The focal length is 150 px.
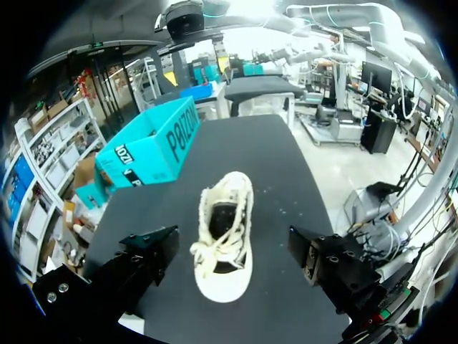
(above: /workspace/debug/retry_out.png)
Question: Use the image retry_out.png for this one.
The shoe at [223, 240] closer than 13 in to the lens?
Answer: Yes.

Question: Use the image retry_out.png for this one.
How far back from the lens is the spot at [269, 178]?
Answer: ~15.1 in.

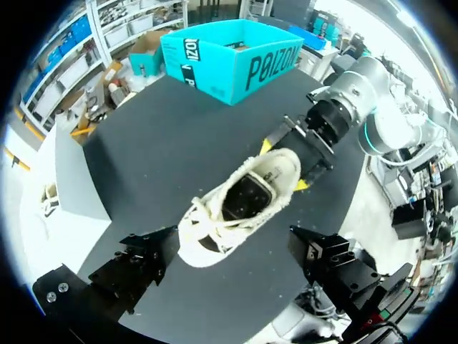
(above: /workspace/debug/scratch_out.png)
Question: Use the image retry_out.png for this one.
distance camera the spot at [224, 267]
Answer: ~7.4 in.

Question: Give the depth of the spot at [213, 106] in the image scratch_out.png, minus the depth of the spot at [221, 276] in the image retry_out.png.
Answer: 6.6 in.

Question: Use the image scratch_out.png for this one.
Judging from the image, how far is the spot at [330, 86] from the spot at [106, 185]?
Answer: ~20.4 in.

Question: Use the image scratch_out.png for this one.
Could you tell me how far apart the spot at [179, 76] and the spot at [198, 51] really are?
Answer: ~5.9 in.

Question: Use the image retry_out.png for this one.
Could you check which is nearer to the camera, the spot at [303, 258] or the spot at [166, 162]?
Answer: The spot at [303, 258].

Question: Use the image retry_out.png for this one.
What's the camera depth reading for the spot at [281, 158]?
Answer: ~17.2 in.

